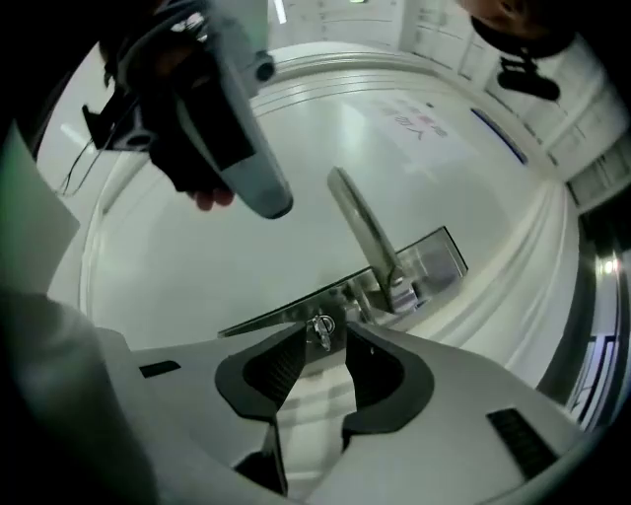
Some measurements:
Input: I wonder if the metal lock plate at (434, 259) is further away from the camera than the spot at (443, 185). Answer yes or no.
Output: No
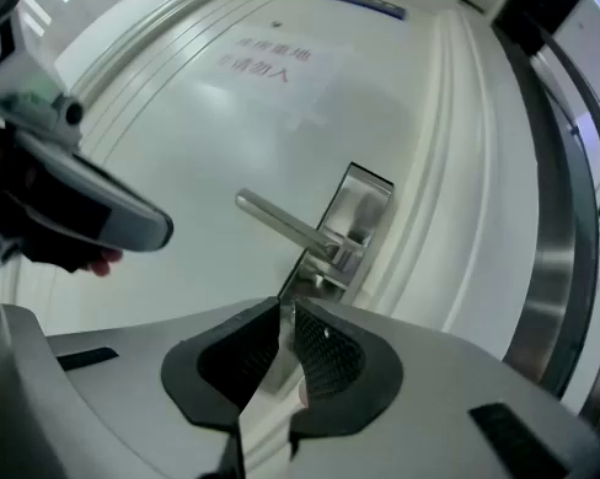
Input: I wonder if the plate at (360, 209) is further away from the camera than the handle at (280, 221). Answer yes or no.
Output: Yes
